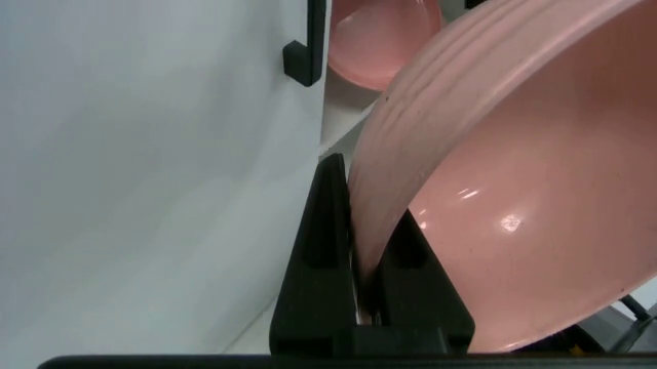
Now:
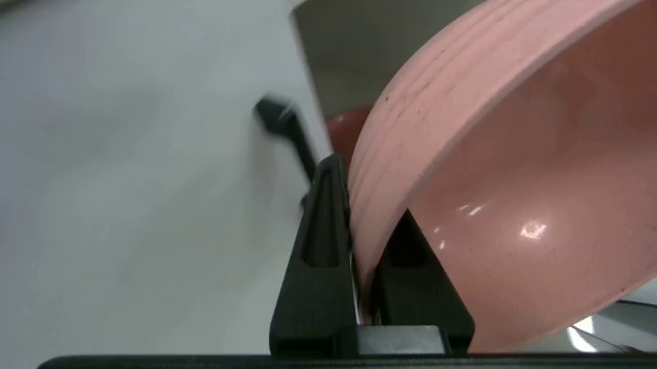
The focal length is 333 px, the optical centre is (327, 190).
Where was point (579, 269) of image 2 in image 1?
[587, 162]
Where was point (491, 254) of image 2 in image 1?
[509, 128]
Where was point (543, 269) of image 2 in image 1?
[553, 156]
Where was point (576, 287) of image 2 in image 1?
[578, 179]
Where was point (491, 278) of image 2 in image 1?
[502, 153]
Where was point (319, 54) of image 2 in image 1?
out of view
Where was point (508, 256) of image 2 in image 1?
[525, 135]
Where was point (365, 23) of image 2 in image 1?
out of view
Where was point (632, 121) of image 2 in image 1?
out of view
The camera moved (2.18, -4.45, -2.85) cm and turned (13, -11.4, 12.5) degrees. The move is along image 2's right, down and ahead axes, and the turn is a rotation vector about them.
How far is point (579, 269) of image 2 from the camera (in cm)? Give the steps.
Same point in image 1: (587, 162)
Lens distortion: small
Without the rotation = (587, 162) rotated by (-13, 11.4, -12.5) degrees = (702, 165)
Disparity in x = 702 − 579 = 123 px
Pixels from centre = 702 − 327 = 375 px
Depth = (focal length × move right − pixels from centre × move ahead) ÷ disparity = (333 × 2.18 − 375 × (-2.85)) ÷ 123 = (725.94 − (-1068.75)) ÷ 123 = 1794.69 ÷ 123 = 14.6 cm
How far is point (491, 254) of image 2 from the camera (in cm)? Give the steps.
Same point in image 1: (509, 128)
Lens distortion: small
Without the rotation = (509, 128) rotated by (-13, 11.4, -12.5) degrees = (586, 151)
Disparity in y = 151 − 254 = -103 px
Pixels from centre = 151 − 190 = -39 px
Depth = (focal length × move down − pixels from centre × move ahead) ÷ disparity = (333 × (-4.45) − (-39) × (-2.85)) ÷ (-103) = (-1481.85 − 111.15) ÷ (-103) = -1593 ÷ (-103) = 15.5 cm
